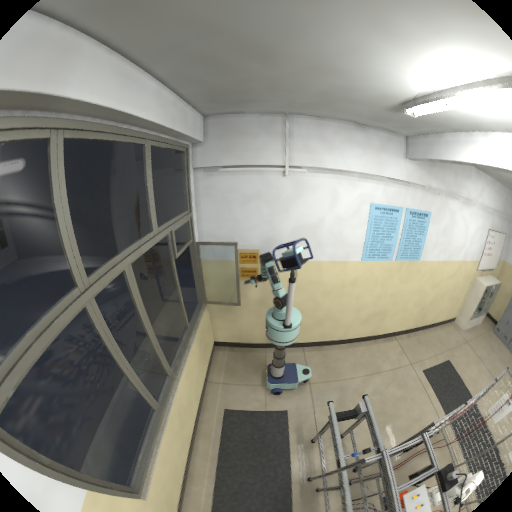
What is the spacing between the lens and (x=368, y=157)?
5.847 feet

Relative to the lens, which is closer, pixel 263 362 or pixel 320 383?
pixel 320 383

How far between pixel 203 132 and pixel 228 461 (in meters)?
3.476

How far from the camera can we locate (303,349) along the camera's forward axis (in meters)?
2.900

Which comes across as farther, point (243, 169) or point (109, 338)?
point (243, 169)

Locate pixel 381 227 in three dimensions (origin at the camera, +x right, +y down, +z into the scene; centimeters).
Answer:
(153.0, -34.7, 211.9)

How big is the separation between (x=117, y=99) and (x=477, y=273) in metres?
5.589

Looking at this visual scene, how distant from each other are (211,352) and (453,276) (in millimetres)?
4371

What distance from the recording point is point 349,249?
2.260 metres

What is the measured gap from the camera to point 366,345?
2822 millimetres

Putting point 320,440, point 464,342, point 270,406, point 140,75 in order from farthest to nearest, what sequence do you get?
point 464,342, point 270,406, point 320,440, point 140,75

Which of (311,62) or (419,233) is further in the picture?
(419,233)

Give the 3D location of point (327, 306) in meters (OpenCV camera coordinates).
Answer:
(0.986, 0.697, 2.608)

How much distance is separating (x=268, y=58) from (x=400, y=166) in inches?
77.94

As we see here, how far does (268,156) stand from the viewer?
1.851 metres

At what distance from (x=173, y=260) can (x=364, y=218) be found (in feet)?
6.859

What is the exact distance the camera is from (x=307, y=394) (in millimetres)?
2151

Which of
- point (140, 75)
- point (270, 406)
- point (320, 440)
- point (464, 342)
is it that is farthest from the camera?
point (464, 342)

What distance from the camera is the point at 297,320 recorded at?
5.852ft

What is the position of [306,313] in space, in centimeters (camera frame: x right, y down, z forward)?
(70.0, 79.7, 266.2)

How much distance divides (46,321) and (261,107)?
2075 millimetres

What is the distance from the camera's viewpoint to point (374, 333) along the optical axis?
285.2cm

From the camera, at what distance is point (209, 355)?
8.577ft
